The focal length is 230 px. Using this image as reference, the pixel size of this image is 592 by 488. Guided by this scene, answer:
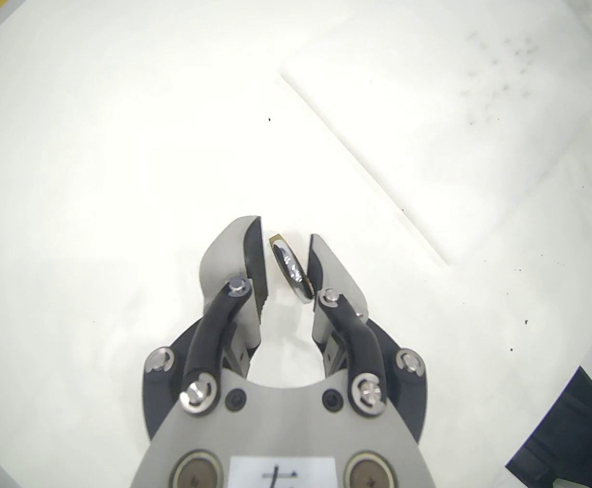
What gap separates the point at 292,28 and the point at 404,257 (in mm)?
198

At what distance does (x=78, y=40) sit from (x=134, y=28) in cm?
4.7

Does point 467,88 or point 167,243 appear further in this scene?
point 467,88

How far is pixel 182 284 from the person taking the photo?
0.527ft

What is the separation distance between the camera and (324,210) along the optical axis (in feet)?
0.56

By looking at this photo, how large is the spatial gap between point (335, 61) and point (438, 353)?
240 millimetres

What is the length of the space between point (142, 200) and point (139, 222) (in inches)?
0.64

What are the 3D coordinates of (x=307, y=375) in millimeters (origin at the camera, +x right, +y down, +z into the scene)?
(8, 96, 168)

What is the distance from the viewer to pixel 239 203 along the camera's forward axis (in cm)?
16.5

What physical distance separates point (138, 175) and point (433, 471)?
12.94 inches

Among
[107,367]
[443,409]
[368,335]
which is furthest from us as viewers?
[443,409]

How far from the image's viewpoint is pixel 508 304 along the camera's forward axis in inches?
7.20

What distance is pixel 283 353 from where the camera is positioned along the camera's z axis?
166 mm

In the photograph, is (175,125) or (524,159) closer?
(175,125)

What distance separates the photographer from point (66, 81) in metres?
0.16

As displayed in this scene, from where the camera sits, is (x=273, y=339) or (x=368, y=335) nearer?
(x=368, y=335)

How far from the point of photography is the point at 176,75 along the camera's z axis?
16.3 centimetres

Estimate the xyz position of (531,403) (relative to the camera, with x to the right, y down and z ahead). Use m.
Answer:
(0.207, 0.140, 0.186)

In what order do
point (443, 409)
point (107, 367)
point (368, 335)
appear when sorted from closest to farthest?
point (368, 335) → point (107, 367) → point (443, 409)

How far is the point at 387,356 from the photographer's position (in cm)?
7.8

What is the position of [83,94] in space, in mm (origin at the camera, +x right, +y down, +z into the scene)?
(-162, -114, 157)

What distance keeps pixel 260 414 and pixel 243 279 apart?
51mm

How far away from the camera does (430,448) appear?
0.18 m
